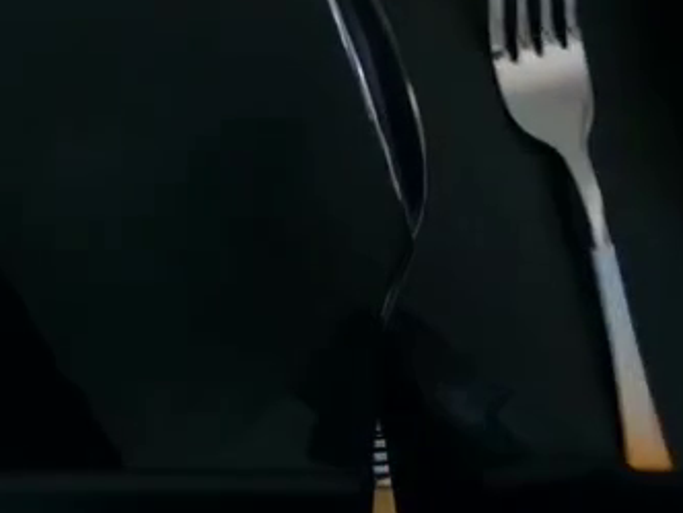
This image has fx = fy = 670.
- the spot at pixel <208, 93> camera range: 143 millimeters
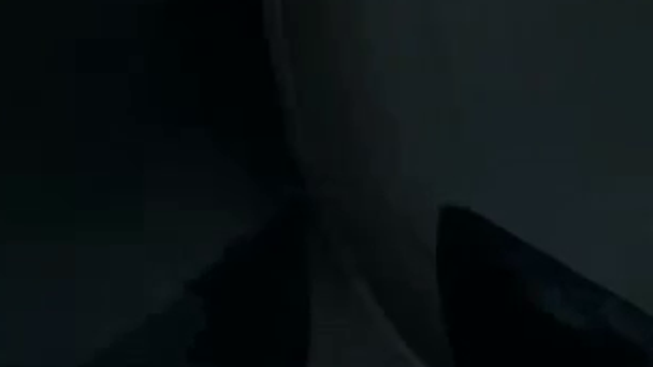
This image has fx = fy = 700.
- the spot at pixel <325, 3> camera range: 121 millimeters
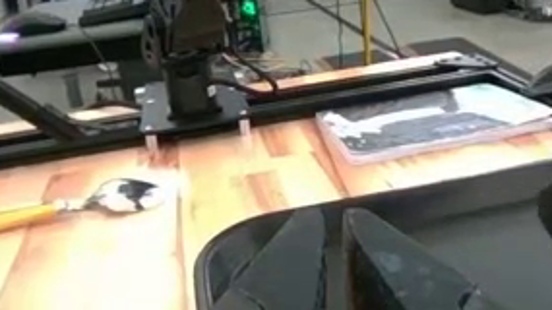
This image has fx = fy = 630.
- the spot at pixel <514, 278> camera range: 421 millimeters
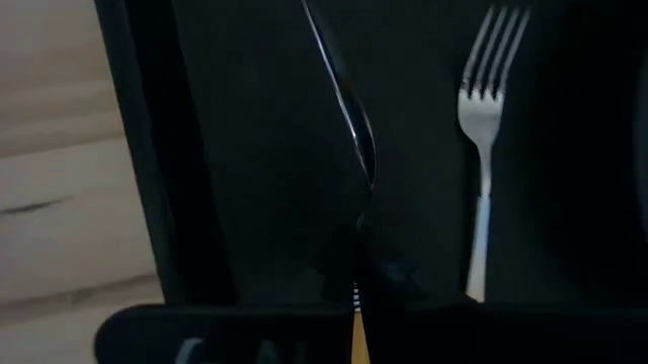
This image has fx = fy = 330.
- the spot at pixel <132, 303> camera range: 137 millimeters
